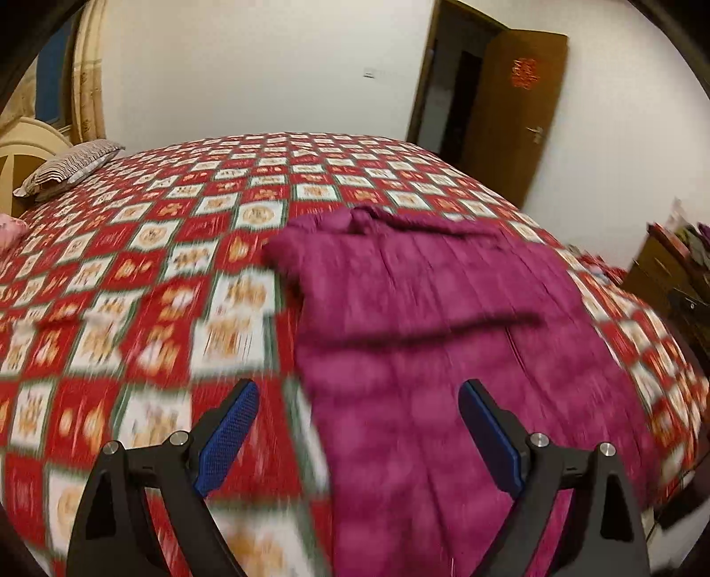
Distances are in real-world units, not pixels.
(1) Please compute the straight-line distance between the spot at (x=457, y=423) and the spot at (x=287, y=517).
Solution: 13.9 cm
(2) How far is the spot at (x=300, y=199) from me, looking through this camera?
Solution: 43.0 cm
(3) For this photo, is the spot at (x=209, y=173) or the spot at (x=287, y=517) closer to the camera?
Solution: the spot at (x=287, y=517)
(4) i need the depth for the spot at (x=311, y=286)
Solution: 23.9 cm
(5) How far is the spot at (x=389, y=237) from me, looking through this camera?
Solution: 31.2 cm
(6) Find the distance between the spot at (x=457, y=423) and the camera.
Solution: 18.3 cm
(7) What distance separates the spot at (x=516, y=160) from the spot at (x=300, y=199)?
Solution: 224.3 cm
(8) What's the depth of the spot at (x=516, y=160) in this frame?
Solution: 178.9 cm
